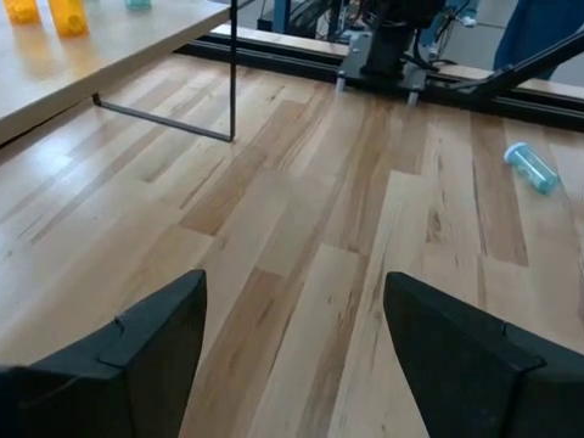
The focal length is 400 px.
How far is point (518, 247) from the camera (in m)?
0.358
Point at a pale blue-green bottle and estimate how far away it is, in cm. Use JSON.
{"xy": [532, 167], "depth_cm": 43.2}
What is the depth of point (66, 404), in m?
0.041
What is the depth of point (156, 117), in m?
0.503
